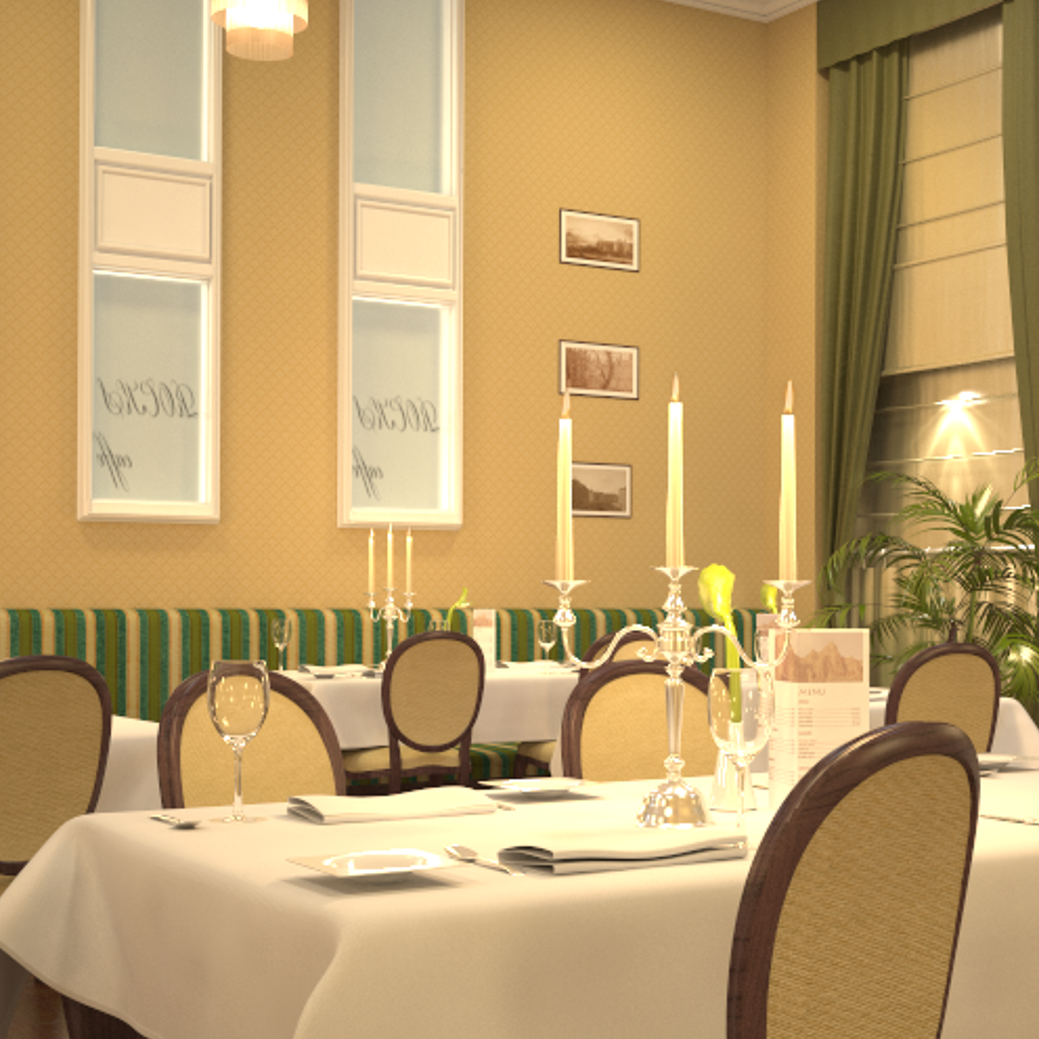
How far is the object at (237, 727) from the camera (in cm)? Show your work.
Endpoints: (238, 661), (238, 820)
Physical span ≈ 22.8 cm
Apparent span = 820 - 661 = 159 px
Focal length ≈ 1860 px
Distance = focal length · physical span / apparent span = 1860 · 22.8 / 159 = 266.7 cm
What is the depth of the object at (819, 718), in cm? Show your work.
Endpoints: (865, 629), (772, 808)
Physical span ≈ 30.2 cm
Apparent span = √((865 - 772)² + (808 - 629)²) = 202 px
Distance = focal length · physical span / apparent span = 1860 · 30.2 / 202 = 278.1 cm
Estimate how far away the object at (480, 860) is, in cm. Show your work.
Endpoints: (445, 850), (525, 872)
Physical span ≈ 9.9 cm
Apparent span = √((525 - 445)² + (872 - 850)²) = 83 px
Distance = focal length · physical span / apparent span = 1860 · 9.9 / 83 = 221.9 cm
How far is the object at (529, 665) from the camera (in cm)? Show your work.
Endpoints: (496, 667), (561, 666)
Physical span ≈ 30.4 cm
Apparent span = √((561 - 496)² + (667 - 666)²) = 65 px
Distance = focal length · physical span / apparent span = 1860 · 30.4 / 65 = 869.9 cm
